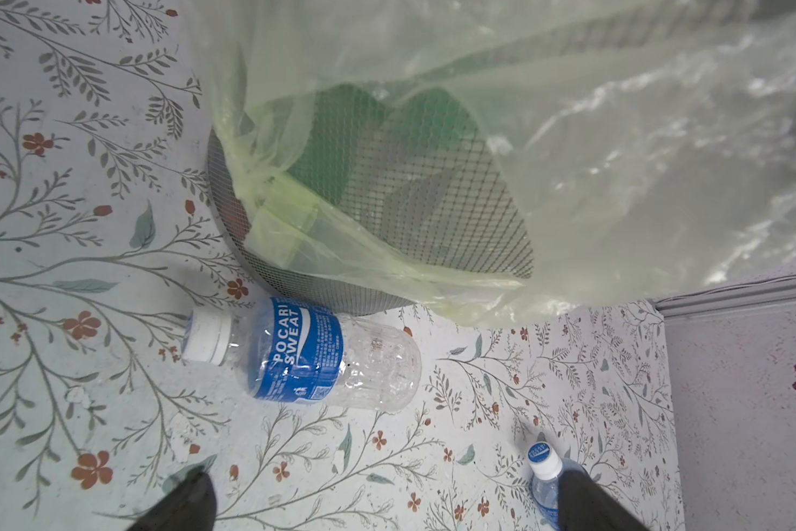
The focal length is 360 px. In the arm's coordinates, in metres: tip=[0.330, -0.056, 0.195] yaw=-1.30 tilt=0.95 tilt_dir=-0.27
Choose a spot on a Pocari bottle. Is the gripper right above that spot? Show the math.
Pocari bottle: pixel (306, 357)
Where the gripper would land: (228, 439)
Gap right in the picture: about 0.024 m
Gap up in the picture: about 0.046 m
Picture right, in the arm's axes = (cos(yaw), sin(yaw)) = (cos(-1.30), sin(-1.30)) = (0.267, -0.964)
Picture up, in the arm's axes = (-sin(yaw), cos(yaw)) = (0.964, 0.267)
Move = gap right * picture right + gap up * picture up = 0.024 * (0.267, -0.964) + 0.046 * (0.964, 0.267) = (0.051, -0.011) m
Target = tip + move = (0.330, -0.056) + (0.051, -0.011) = (0.381, -0.067) m
Distance to move = sqrt(0.051^2 + (-0.011)^2) = 0.052 m
Lined up (within 0.02 m)? 0.052 >= 0.02, so no
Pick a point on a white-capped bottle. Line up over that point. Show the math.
White-capped bottle: pixel (543, 460)
Where the gripper would land: (228, 439)
Gap right in the picture: about 0.294 m
Gap up in the picture: about -0.031 m
Picture right, in the arm's axes = (cos(yaw), sin(yaw)) = (cos(-1.30), sin(-1.30)) = (0.267, -0.964)
Picture up, in the arm's axes = (-sin(yaw), cos(yaw)) = (0.964, 0.267)
Move = gap right * picture right + gap up * picture up = 0.294 * (0.267, -0.964) + (-0.031) * (0.964, 0.267) = (0.049, -0.292) m
Target = tip + move = (0.330, -0.056) + (0.049, -0.292) = (0.379, -0.348) m
Distance to move = sqrt(0.049^2 + (-0.292)^2) = 0.296 m
Lined up before the move (within 0.02 m)? 0.296 >= 0.02, so no
